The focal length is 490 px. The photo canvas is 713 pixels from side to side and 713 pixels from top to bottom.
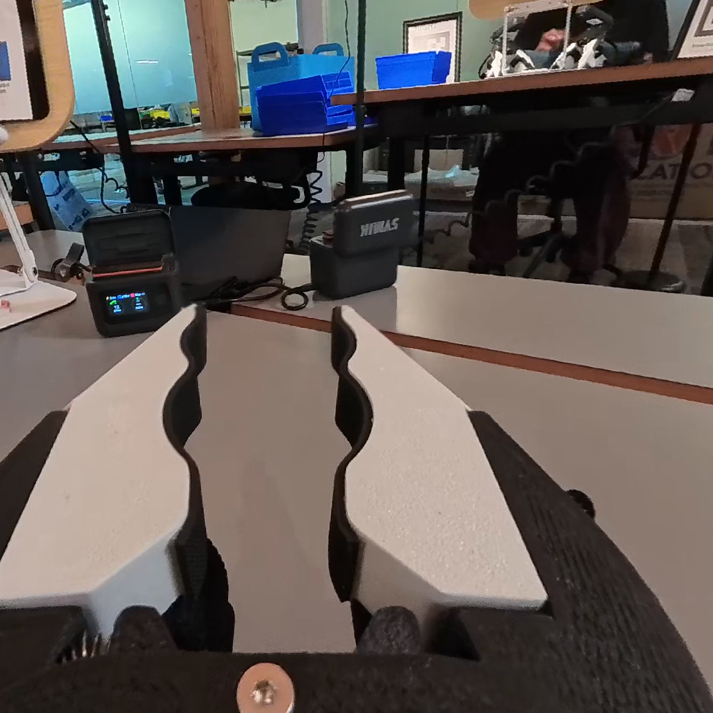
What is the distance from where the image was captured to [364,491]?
0.079 m

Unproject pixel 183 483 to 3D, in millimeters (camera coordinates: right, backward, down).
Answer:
(-28, -75, 20)

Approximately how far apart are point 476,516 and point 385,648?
0.026 metres

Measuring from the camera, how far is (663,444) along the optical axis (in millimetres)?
276

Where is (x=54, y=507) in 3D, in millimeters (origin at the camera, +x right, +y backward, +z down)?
(-46, -68, 23)

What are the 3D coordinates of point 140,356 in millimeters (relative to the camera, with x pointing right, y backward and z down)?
(-49, -103, 0)

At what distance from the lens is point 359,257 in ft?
1.435

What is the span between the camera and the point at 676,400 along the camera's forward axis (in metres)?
0.311

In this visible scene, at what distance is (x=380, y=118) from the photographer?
1.580 meters

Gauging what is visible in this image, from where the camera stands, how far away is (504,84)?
1361 millimetres

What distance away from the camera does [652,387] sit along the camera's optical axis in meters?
0.324

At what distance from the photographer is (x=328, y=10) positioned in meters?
3.498

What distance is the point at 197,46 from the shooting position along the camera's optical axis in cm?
257.3
